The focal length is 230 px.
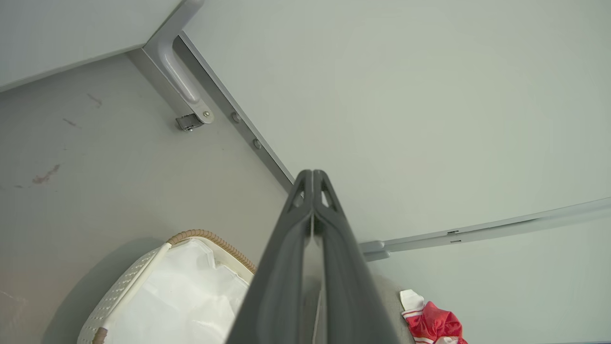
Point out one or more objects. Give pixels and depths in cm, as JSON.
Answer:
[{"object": "basket", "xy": [209, 236], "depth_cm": 39.5}, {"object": "clothing", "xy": [432, 325], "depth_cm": 51.6}]

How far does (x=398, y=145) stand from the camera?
644 millimetres

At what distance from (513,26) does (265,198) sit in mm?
740

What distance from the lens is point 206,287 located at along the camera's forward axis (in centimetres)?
44.8

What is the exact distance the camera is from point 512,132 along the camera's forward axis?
544 mm

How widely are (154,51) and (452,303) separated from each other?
4.840 ft

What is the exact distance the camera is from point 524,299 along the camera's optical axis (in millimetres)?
934

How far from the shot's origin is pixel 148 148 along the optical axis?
50.2 cm

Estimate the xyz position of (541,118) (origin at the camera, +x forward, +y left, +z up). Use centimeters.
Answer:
(50.6, -53.1, 10.0)

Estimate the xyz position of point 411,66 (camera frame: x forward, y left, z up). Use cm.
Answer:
(51.6, -23.4, 21.5)

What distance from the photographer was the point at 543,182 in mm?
600

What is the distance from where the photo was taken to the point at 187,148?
0.583 m

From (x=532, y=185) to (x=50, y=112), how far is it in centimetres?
109.8

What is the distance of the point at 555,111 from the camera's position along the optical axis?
48.9cm

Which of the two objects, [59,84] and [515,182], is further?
[515,182]

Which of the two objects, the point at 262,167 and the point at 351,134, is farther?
the point at 262,167

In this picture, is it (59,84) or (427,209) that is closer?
(59,84)

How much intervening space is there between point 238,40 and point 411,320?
2.605 feet
